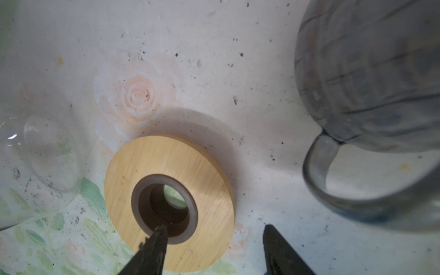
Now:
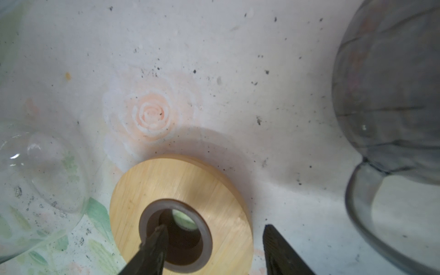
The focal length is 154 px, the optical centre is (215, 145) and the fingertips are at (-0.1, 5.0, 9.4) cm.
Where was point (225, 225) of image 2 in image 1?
[209, 198]
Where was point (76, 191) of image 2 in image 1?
[70, 171]
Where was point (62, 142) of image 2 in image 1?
[57, 125]
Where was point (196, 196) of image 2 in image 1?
[182, 171]
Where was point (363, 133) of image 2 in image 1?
[317, 104]
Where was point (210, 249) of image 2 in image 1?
[196, 221]
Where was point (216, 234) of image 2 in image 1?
[201, 206]
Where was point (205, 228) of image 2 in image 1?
[191, 201]
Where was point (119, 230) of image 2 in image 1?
[113, 205]
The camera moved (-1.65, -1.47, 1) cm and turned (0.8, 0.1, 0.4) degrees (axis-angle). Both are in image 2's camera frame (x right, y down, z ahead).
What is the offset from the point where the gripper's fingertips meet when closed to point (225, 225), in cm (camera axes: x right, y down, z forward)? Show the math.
Same point in image 1: (209, 198)
Lens distortion: small, but non-square pixels can throw off triangulation
Depth ≈ 10.5 cm
Right of the camera ≈ 0.6 cm
Down from the camera ≈ 5.1 cm
From the fingertips = (right, down, depth) − fingertips = (0.6, 5.1, 10.5) − (-0.1, 5.0, 9.4) = (0.7, 0.1, 1.1) cm
Would the fingertips close on that exact spot? maybe
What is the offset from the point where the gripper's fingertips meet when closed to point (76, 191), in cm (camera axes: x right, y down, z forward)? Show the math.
Same point in image 1: (70, 171)
Lens distortion: small, but non-square pixels can throw off triangulation
Depth ≈ 16.5 cm
Right of the camera ≈ -15.0 cm
Down from the camera ≈ 4.6 cm
From the fingertips = (right, down, depth) − fingertips = (-15.0, 4.6, 16.5) − (-0.1, 5.0, 9.4) = (-14.9, -0.4, 7.1) cm
Would the fingertips close on that exact spot? no
